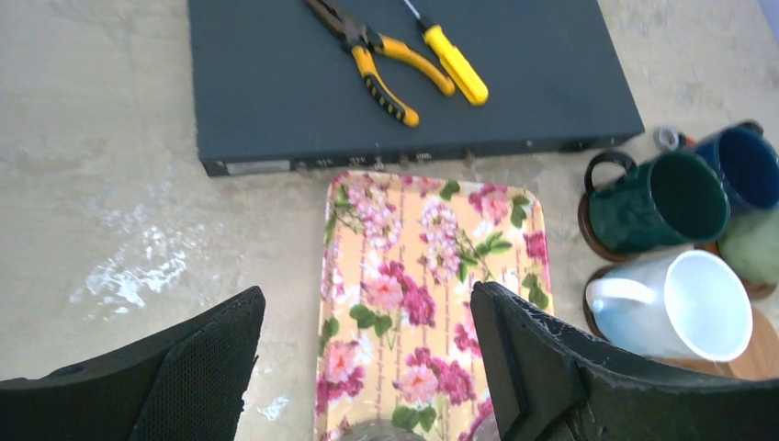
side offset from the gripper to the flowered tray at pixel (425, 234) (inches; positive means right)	1.4
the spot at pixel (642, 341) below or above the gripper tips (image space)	below
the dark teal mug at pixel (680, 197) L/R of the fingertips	right
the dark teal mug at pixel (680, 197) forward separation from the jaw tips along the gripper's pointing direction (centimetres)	20.0
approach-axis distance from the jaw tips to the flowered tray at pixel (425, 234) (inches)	6.3
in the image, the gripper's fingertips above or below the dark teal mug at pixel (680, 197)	below
